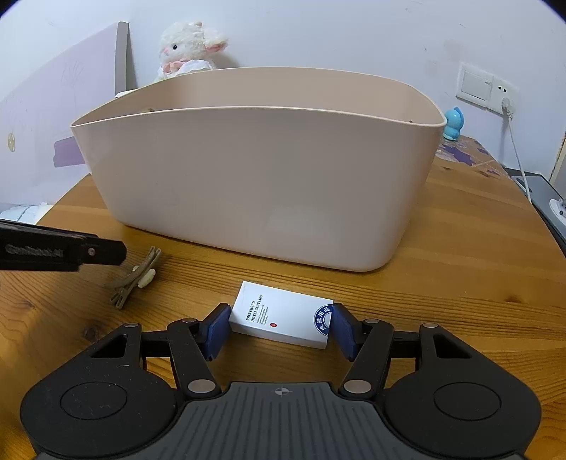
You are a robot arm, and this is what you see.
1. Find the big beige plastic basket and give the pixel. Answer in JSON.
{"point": [248, 184]}
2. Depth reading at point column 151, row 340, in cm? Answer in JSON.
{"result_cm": 8}
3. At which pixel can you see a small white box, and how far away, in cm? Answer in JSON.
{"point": [283, 317], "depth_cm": 14}
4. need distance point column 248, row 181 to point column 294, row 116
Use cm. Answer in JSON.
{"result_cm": 5}
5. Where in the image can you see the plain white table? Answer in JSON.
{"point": null}
